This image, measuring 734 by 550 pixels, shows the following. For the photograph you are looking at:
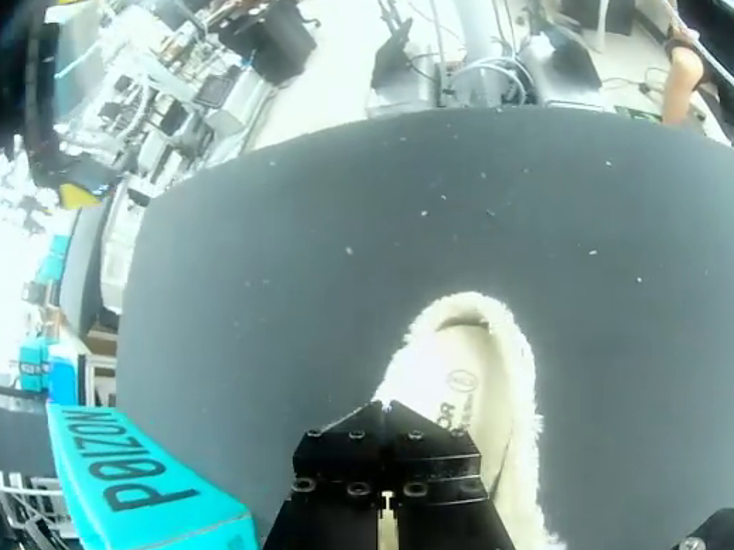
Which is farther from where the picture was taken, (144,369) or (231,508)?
(144,369)

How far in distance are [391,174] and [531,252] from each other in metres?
0.121

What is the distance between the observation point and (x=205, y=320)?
0.279m

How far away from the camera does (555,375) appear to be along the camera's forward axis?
145 millimetres

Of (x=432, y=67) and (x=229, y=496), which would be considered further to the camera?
(x=432, y=67)

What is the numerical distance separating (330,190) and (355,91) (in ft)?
4.831

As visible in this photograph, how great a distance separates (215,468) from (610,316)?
1.198 feet

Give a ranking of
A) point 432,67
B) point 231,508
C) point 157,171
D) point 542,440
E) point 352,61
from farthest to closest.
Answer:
point 157,171 > point 352,61 > point 432,67 > point 231,508 > point 542,440

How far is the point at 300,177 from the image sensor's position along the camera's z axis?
0.270 m

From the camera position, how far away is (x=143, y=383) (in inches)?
12.63

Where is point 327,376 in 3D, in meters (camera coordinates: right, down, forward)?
(-0.029, 0.073, 0.205)

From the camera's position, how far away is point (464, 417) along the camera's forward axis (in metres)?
0.127

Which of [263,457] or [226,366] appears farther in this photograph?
[226,366]

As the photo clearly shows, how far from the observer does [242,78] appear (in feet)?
4.743

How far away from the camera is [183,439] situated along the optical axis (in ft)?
0.853

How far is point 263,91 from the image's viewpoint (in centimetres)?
161.4

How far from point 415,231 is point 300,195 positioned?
0.384ft

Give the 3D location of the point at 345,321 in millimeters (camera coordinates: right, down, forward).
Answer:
(-15, 33, 210)

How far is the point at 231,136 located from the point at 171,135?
52.9 cm

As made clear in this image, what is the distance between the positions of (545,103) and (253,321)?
2.988ft

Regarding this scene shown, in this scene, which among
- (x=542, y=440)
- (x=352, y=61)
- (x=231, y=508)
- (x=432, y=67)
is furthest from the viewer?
(x=352, y=61)

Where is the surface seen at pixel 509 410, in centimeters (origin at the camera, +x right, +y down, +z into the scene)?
(6.3, 6.0, 11.2)

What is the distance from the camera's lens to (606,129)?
16.2 cm
